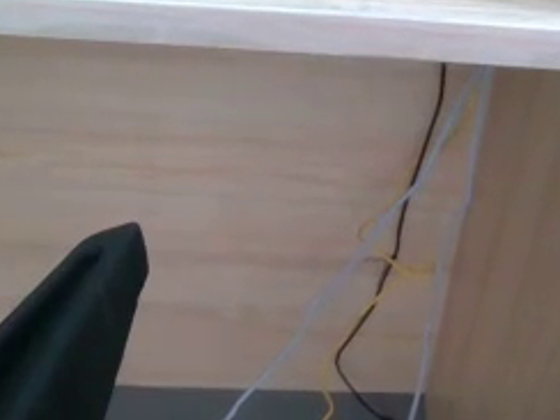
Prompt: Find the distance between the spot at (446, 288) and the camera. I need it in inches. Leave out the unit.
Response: 41.6

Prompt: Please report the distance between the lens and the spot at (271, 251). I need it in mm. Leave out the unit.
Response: 1063

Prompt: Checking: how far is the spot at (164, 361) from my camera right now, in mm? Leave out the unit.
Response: 1248

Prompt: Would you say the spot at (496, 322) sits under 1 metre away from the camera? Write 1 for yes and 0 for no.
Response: 1

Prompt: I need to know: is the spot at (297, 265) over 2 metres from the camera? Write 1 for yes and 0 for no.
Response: 0

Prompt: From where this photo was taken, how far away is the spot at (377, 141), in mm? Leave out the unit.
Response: 925

